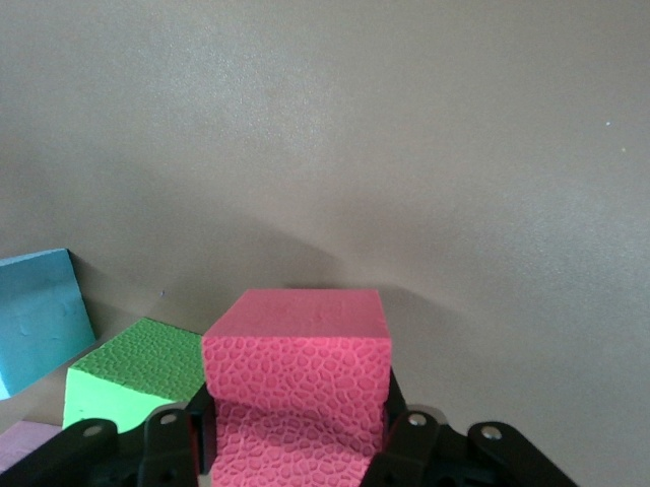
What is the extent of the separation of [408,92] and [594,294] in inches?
5.46

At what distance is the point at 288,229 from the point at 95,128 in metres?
0.116

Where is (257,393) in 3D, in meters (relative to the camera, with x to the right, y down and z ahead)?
(-0.023, 0.048, 0.128)

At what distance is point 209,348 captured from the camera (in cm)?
12.6

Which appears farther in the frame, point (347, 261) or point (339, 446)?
point (347, 261)

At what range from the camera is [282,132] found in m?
0.198

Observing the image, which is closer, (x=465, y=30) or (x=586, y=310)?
(x=465, y=30)

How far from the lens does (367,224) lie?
0.204 meters

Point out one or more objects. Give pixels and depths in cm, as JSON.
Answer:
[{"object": "red block", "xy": [298, 376], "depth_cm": 12.7}, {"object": "green block", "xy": [133, 373], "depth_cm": 18.3}, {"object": "light blue block", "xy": [36, 316], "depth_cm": 20.0}]

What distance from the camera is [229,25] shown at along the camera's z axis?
19.0cm

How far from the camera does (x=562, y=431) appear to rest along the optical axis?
21.7 centimetres

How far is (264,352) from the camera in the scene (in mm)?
126

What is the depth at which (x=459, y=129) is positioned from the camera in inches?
7.44

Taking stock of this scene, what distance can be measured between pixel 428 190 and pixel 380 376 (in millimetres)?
105

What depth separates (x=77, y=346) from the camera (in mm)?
222

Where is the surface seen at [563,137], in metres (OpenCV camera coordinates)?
(0.111, -0.052, 0.185)

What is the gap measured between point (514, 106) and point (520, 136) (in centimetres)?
1.4
